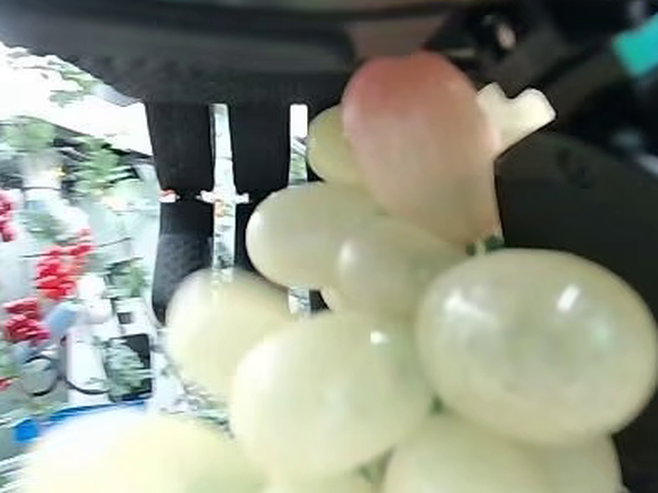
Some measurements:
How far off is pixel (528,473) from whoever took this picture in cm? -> Roughly 6.7 centimeters.
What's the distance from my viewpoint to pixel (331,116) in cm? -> The depth is 9.2 centimeters.
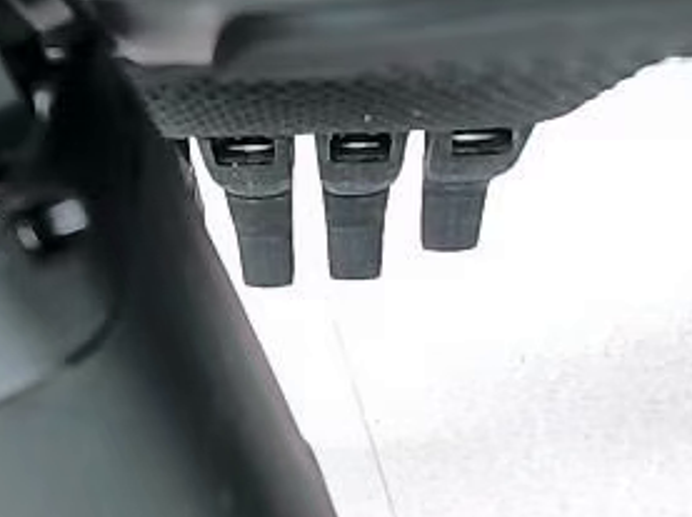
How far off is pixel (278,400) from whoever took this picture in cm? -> Roughly 7.7 centimeters.
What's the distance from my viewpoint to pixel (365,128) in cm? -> The depth is 10.2 centimeters.
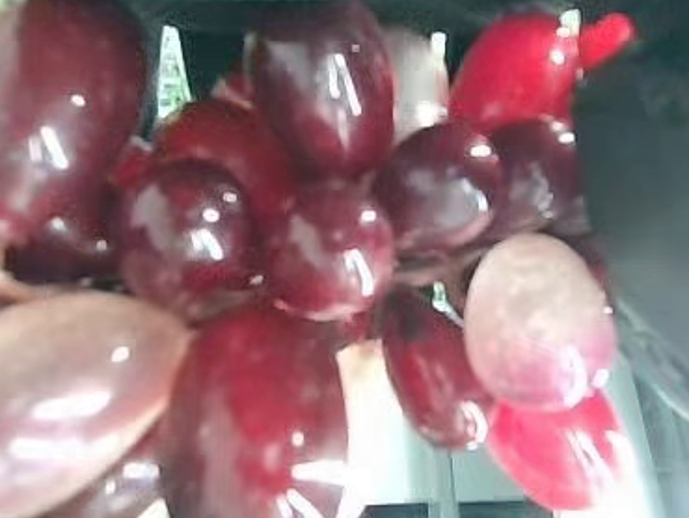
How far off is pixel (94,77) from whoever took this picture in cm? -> Roughly 7.6 centimeters.
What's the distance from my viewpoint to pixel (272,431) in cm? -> The depth is 7.7 centimeters.
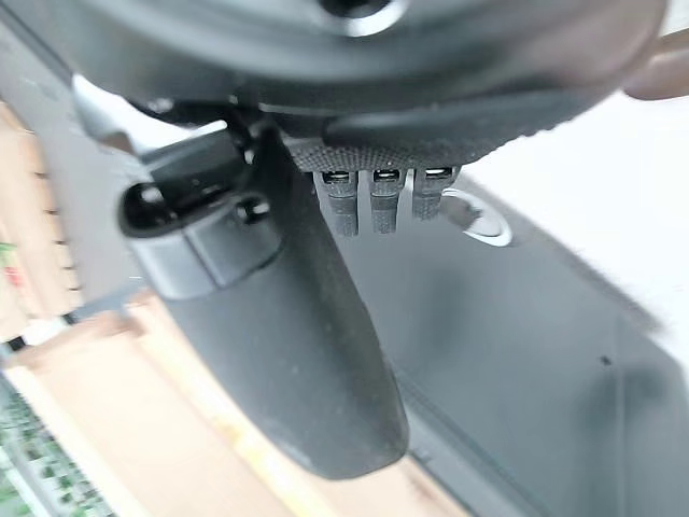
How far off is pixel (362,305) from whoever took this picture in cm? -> Roughly 8.3 centimeters.
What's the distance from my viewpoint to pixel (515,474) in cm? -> The depth is 24.2 centimeters.
